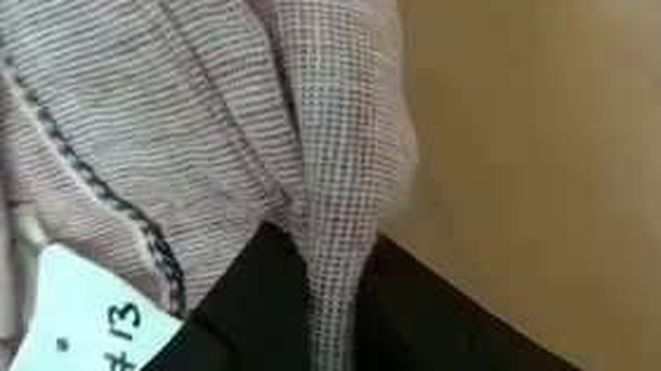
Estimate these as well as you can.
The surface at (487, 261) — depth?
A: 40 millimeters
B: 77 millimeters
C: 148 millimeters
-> C
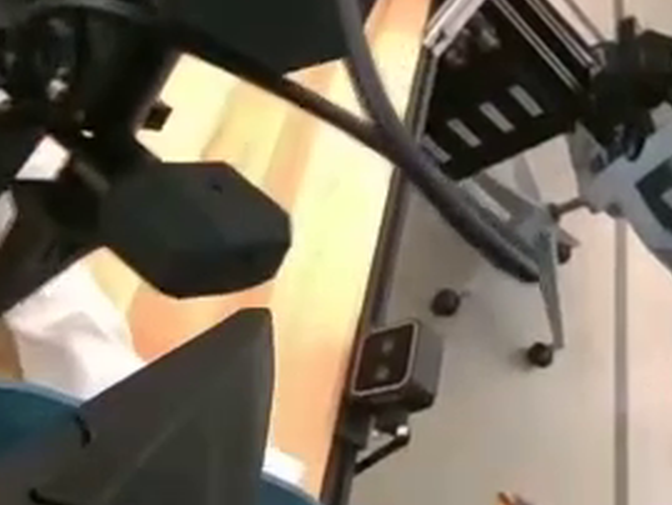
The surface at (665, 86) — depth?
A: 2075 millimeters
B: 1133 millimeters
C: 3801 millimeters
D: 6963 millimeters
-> B
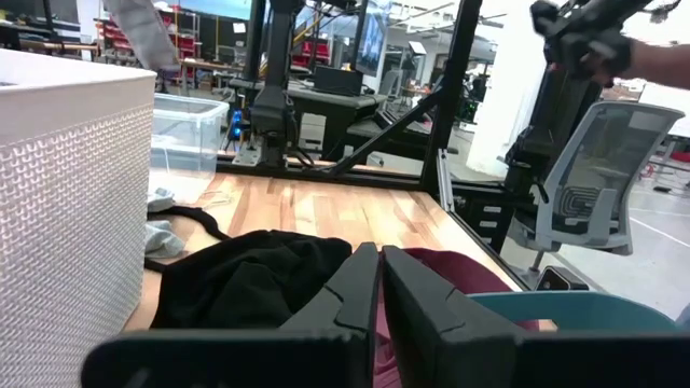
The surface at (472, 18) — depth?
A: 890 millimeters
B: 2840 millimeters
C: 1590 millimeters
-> A
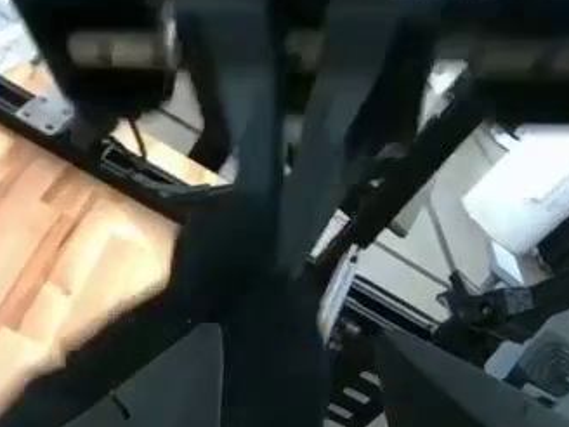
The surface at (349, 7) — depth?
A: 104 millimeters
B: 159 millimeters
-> B
